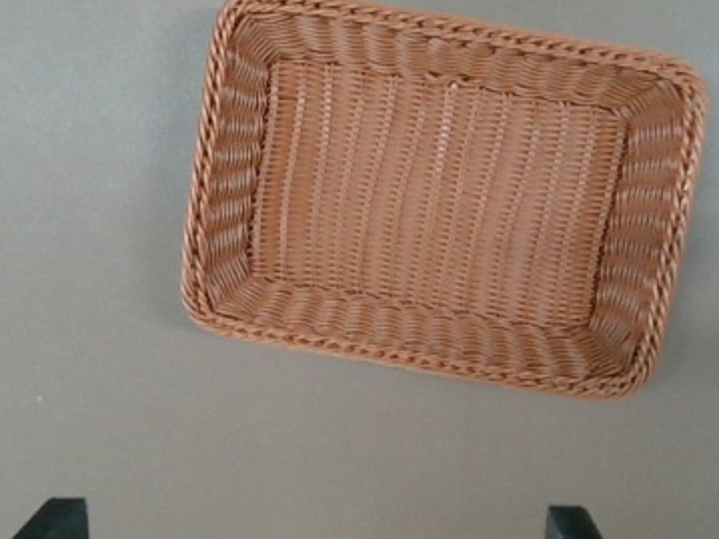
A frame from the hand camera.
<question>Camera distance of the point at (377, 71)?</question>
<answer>58.4 centimetres</answer>
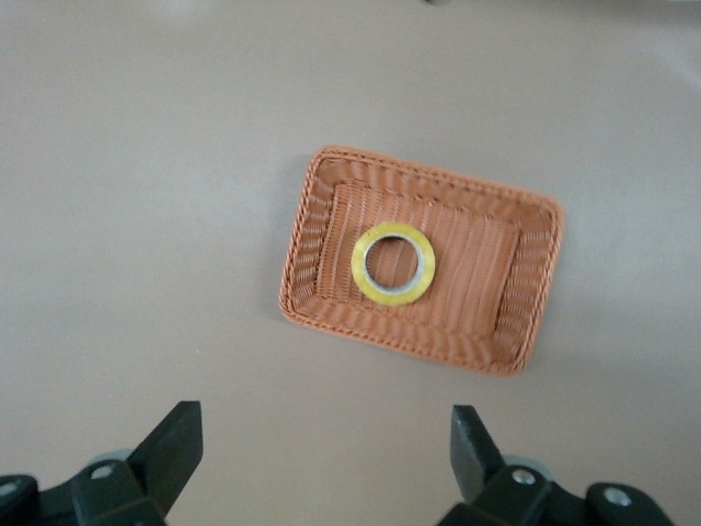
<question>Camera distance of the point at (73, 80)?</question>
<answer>63.9 centimetres</answer>
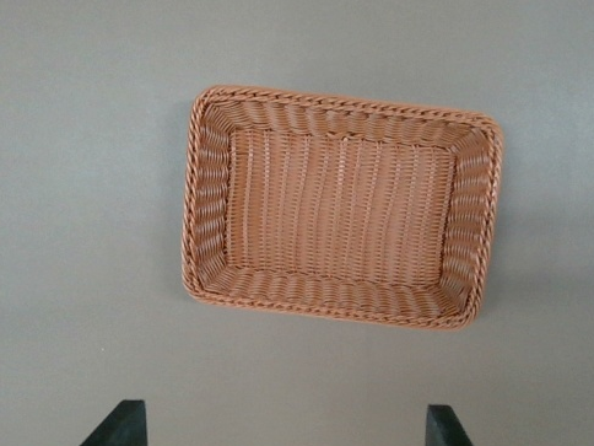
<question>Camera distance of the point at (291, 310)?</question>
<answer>55.1 centimetres</answer>
